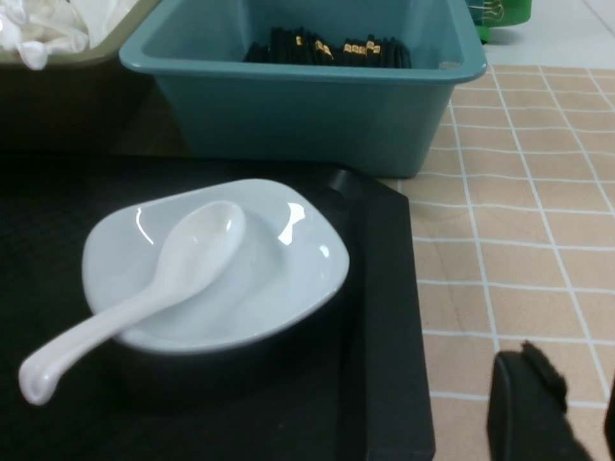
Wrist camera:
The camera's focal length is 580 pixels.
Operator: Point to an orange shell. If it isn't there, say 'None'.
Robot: None
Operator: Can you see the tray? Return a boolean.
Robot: true
